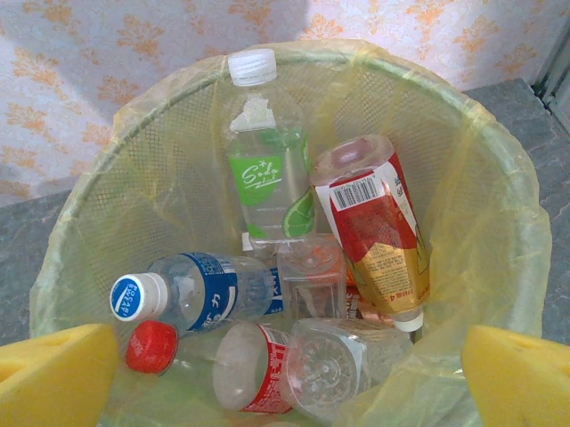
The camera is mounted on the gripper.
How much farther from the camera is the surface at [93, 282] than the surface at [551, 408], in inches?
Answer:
6.1 in, approximately.
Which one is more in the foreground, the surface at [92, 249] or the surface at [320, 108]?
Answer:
The surface at [92, 249] is nearer.
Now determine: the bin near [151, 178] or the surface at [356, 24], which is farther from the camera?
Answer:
The surface at [356, 24] is the farther one.
